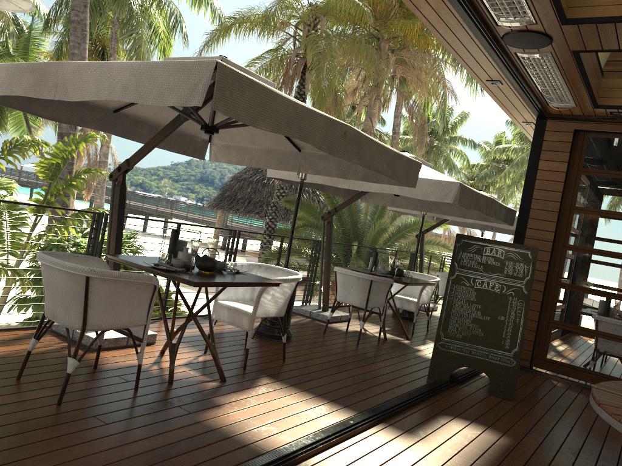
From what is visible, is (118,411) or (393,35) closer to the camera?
(118,411)

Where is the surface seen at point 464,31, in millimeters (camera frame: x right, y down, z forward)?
(1233, -1541, 4329)

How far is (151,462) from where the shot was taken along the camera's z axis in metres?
2.54

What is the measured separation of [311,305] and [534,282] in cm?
289

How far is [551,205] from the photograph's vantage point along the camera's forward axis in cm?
627

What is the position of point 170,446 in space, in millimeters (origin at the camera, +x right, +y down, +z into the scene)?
(-711, 1137, 2736)

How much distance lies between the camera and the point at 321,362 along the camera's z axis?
489 centimetres

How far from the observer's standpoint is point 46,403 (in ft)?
9.71

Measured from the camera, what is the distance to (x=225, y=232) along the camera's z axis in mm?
38359

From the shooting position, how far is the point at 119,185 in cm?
445

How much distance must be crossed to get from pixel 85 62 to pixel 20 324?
9.30 meters

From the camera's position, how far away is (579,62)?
4512 mm

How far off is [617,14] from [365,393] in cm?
327

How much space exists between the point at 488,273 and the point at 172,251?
2970 mm

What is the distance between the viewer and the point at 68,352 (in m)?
3.03

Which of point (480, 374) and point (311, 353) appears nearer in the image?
point (311, 353)

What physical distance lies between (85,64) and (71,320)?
1418 mm

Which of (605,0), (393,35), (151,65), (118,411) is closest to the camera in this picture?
(151,65)

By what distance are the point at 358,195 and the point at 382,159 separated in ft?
11.0

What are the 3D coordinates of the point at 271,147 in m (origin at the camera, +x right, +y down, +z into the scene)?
(-0.38, -0.72, 5.17)

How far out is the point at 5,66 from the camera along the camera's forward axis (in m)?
3.33

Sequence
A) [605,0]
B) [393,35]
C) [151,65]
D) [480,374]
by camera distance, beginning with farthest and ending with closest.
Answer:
[393,35] → [480,374] → [605,0] → [151,65]

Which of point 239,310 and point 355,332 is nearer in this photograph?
point 239,310
